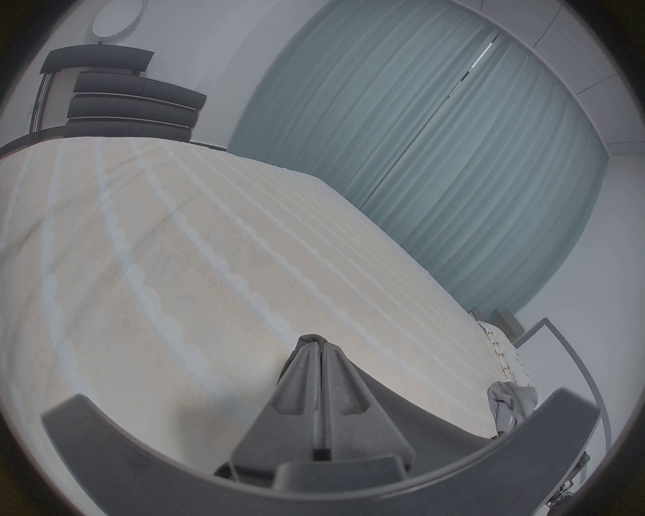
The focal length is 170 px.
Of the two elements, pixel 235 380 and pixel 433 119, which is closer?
pixel 235 380

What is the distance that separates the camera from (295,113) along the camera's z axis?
128.7cm

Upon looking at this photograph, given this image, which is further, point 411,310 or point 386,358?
point 411,310

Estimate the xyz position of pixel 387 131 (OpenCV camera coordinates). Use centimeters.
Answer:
(49.1, -94.5, 108.2)

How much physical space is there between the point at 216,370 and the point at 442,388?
33.8 cm

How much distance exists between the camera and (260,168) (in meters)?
0.526

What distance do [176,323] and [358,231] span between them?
58.9 centimetres

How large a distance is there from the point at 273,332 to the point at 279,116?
187.7 cm

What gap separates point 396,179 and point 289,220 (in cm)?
114.6

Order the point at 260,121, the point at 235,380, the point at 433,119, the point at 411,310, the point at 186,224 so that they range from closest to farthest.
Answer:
1. the point at 235,380
2. the point at 186,224
3. the point at 411,310
4. the point at 433,119
5. the point at 260,121

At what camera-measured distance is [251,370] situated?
0.114m

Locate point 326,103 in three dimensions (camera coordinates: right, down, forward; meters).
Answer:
(0.043, -1.294, 1.164)

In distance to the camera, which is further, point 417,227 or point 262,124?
point 262,124

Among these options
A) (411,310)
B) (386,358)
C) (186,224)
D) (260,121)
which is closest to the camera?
(186,224)

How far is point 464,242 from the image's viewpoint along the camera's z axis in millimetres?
1088

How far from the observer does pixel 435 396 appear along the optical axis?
0.635ft

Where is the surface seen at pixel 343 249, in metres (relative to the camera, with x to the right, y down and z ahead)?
(0.050, -0.020, 0.397)

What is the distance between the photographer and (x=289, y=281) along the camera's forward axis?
0.701ft

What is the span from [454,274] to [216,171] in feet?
5.202

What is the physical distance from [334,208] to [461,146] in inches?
45.03

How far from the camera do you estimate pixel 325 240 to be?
1.237 feet

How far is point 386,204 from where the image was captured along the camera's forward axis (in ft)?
4.077

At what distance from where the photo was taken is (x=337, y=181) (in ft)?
4.394
